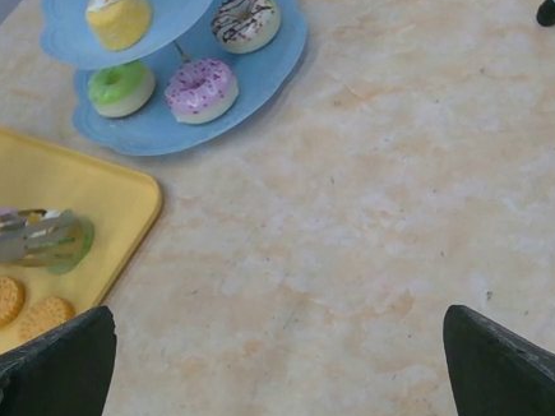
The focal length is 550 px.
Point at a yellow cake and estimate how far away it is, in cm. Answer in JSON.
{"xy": [112, 14], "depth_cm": 45.5}
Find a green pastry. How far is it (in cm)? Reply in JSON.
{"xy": [78, 246], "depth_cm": 48.0}
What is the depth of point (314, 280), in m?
0.413
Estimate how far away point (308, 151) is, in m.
0.477
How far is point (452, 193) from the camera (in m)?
0.414
